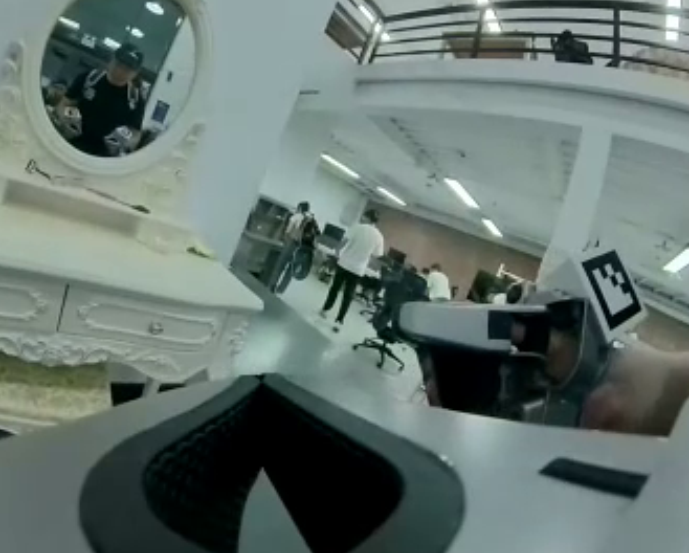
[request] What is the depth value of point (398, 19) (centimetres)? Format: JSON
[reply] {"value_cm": 282.2}
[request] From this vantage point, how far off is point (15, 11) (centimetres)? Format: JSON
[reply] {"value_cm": 32.0}
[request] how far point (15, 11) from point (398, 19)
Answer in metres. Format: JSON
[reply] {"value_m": 3.555}
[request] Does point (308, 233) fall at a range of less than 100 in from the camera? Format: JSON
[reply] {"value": false}
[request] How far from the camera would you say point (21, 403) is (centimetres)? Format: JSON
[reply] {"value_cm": 43.4}
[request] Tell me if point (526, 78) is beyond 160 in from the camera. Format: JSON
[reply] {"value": false}
